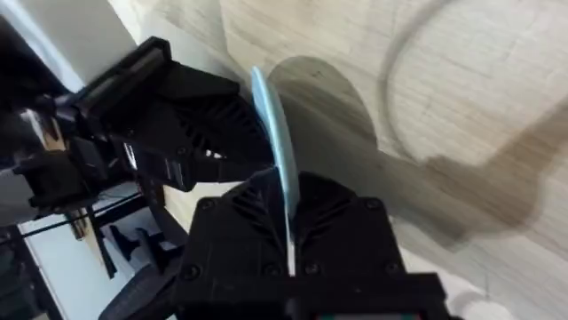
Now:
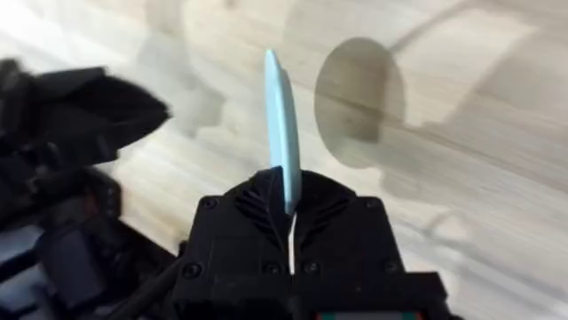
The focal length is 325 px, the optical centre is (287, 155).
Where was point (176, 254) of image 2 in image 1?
hidden
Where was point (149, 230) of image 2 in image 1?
[186, 227]
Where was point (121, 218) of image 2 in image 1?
[165, 207]
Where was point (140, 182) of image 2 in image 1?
hidden
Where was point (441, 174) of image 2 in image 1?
[529, 289]
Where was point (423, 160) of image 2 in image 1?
[498, 258]
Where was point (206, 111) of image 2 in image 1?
hidden
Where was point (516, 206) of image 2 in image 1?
out of view
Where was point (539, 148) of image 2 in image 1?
out of view
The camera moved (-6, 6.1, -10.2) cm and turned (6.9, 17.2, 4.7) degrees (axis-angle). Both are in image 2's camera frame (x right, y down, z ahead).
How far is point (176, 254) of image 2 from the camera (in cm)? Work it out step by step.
Same point in image 1: hidden, so can't triangulate
Estimated depth ≈ 49.3 cm
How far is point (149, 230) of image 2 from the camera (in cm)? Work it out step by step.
Same point in image 1: (186, 227)
Lens distortion: small
Without the rotation = (186, 227) rotated by (-6.9, -17.2, -4.7) degrees = (67, 299)
Parallax in x = 67 - 149 = -82 px
Pixels from centre = 67 - 287 = -220 px
Depth = (focal length · move right - pixels from centre · move ahead) / parallax = (325 · (-6) - (-220) · (-10.2)) / (-82) = (-1950 - 2244) / (-82) = -4194 / (-82) = 51.1 cm
